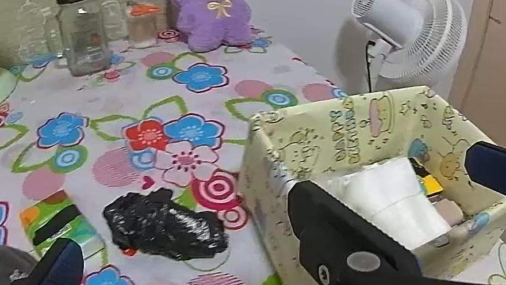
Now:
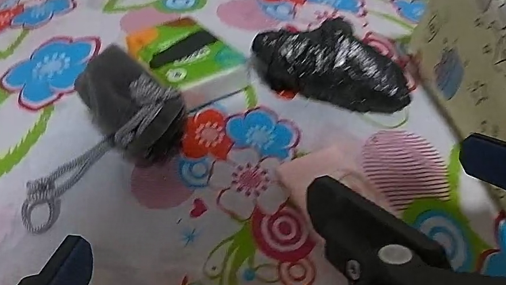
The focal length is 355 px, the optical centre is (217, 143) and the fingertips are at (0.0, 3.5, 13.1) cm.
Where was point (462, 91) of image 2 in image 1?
[275, 229]
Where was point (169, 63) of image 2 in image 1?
[44, 240]
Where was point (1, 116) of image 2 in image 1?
out of view
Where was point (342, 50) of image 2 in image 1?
[164, 217]
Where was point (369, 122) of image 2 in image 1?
[191, 268]
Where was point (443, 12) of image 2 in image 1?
[250, 168]
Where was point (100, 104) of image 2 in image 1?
out of view
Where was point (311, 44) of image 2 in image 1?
[139, 216]
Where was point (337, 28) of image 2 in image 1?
[159, 200]
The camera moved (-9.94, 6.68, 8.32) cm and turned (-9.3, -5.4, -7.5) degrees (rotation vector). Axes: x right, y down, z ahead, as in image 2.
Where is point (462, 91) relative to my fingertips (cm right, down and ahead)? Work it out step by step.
In image 1: (275, 229)
Lens distortion: too large to triangulate
Depth by eye ≈ 18.6 cm
Right of the camera ≈ 15.7 cm
Down from the camera ≈ -3.3 cm
Offset = (right, down, depth) − fingertips = (15.7, -3.3, 18.6) − (0.0, 3.5, 13.1) = (15.7, -6.8, 5.5) cm
Would closing now pinch that exact spot? no
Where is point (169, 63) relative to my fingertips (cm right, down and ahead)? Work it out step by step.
In image 1: (44, 240)
Lens distortion: too large to triangulate
Depth by eye ≈ 20.8 cm
Right of the camera = (x − centre x) × depth / focal length = (169 − 217) × 20.8 / 355 = -2.8 cm
Down from the camera = (y − centre y) × depth / focal length = (63 − 143) × 20.8 / 355 = -4.7 cm
Offset = (right, down, depth) − fingertips = (-2.8, -4.7, 20.8) − (0.0, 3.5, 13.1) = (-2.8, -8.2, 7.7) cm
Would closing now pinch that exact spot? no
